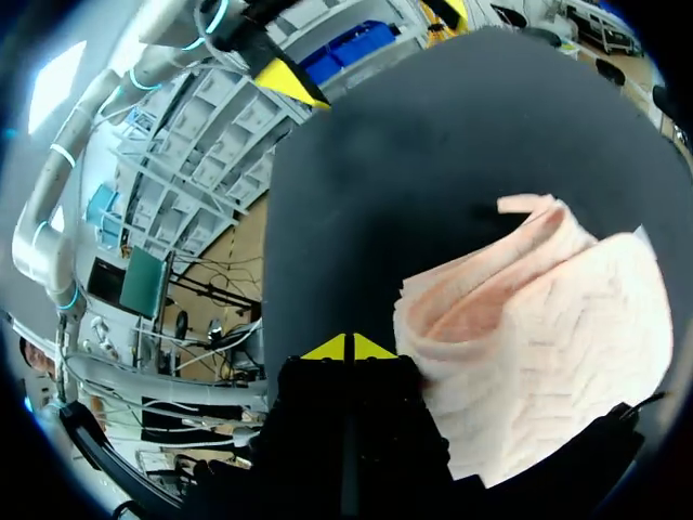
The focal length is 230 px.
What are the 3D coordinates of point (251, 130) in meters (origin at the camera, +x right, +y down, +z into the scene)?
(-0.843, -1.066, 1.577)

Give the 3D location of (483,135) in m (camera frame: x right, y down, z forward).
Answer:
(0.151, -0.138, 0.202)

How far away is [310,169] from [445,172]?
0.792 feet

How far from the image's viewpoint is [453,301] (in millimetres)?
126

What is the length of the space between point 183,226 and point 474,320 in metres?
2.994

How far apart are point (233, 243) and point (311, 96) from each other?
2435 mm

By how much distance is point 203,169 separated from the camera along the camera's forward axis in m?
1.701

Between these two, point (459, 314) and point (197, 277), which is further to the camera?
point (197, 277)

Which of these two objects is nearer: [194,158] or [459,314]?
[459,314]

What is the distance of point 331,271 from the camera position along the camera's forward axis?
0.877 feet

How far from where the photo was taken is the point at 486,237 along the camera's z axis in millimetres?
173

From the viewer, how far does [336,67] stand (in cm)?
121.9

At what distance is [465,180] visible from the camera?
0.204 metres

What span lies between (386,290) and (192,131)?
6.999 feet

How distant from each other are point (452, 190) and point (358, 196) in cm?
11.7

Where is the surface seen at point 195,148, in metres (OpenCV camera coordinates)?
(-1.465, -1.013, 1.590)

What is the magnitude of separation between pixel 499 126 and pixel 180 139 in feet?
7.340

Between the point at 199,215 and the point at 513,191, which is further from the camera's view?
the point at 199,215

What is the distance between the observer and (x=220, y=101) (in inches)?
50.48

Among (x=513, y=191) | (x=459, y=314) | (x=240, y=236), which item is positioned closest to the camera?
(x=459, y=314)

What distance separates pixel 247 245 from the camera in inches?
77.41

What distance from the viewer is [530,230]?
4.10 inches

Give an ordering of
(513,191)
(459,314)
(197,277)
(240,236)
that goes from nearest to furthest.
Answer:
(459,314)
(513,191)
(240,236)
(197,277)
